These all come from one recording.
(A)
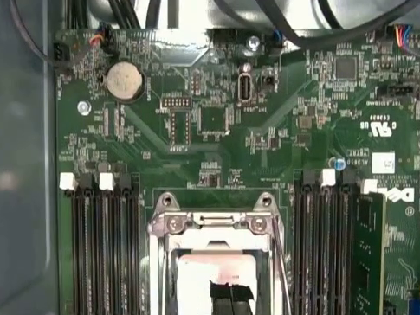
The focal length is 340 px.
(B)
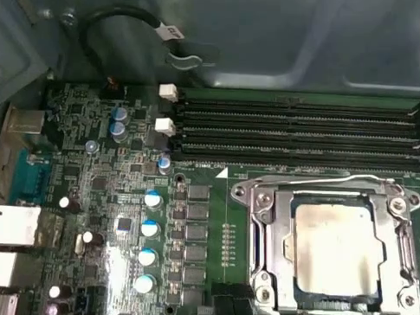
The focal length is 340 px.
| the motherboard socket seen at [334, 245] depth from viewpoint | 17 centimeters |
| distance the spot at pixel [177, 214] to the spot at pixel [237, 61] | 9 centimeters |
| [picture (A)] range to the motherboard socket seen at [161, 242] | 19 centimeters |
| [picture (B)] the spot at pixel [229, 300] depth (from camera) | 14 centimeters |
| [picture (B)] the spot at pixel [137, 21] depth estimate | 16 centimeters |
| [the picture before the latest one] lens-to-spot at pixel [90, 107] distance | 19 centimeters |
